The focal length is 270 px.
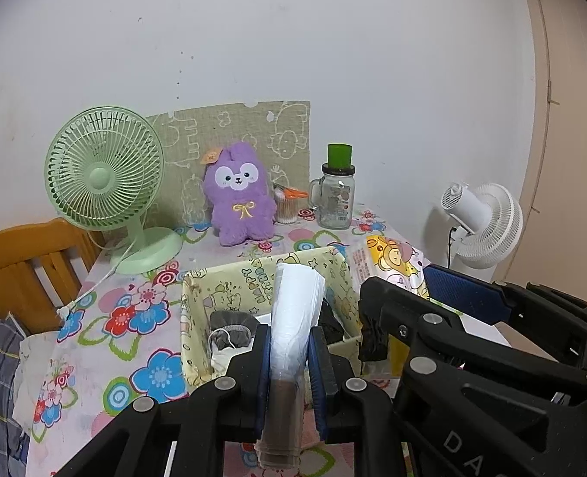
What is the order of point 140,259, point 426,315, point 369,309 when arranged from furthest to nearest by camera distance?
point 140,259 → point 369,309 → point 426,315

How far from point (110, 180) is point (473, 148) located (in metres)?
1.059

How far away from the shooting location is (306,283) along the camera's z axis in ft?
0.410

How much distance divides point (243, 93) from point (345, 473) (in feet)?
2.204

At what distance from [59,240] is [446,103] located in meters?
1.178

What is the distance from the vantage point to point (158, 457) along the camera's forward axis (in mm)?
45

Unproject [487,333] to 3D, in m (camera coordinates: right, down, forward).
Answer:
(0.302, 0.137, 0.311)

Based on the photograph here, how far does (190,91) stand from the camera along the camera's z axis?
491mm

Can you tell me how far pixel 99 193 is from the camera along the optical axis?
1.073 ft

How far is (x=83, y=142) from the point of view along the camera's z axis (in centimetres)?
29.0

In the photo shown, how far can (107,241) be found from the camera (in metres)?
0.574

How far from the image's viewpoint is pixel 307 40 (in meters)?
0.499

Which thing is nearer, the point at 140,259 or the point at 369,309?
the point at 369,309

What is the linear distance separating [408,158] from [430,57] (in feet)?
1.113

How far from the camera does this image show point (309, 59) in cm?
52.4

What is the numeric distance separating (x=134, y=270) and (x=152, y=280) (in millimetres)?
55

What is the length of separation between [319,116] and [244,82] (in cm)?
19.7

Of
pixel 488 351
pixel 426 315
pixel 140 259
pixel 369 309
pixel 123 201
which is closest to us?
pixel 488 351

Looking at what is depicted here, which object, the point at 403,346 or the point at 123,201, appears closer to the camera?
the point at 403,346

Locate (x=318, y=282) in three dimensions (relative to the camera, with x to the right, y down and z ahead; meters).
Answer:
(0.012, 0.022, 0.129)

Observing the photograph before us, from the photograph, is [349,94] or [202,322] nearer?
[202,322]

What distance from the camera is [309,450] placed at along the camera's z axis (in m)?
0.197

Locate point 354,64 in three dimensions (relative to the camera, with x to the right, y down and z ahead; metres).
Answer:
(0.155, -0.441, 0.554)
